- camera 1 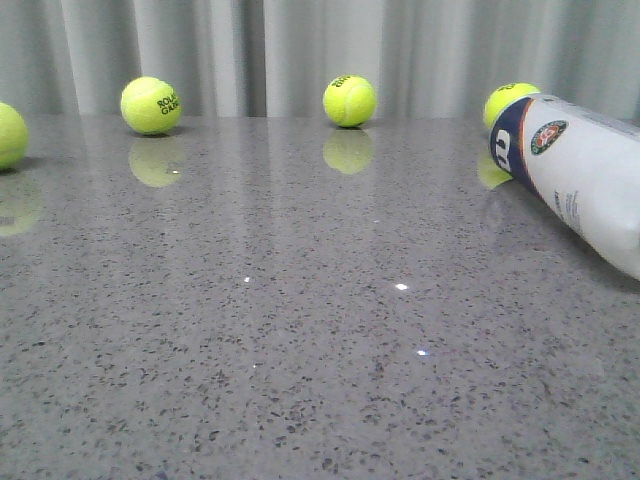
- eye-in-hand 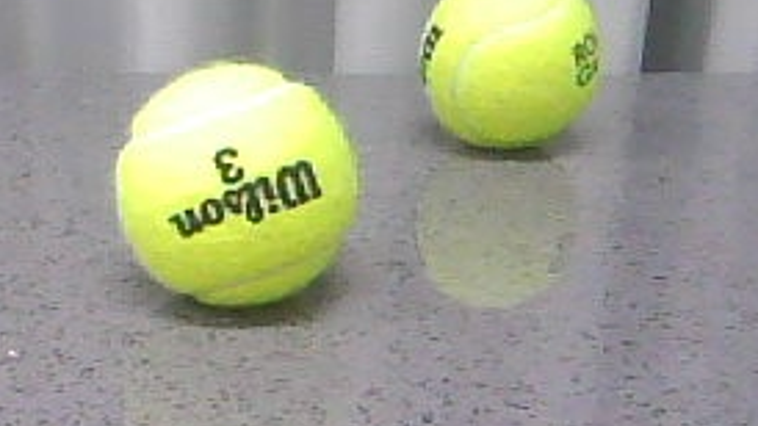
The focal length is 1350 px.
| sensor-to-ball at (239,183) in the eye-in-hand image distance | 35.7 cm |
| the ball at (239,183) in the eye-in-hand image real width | 6.7 cm |
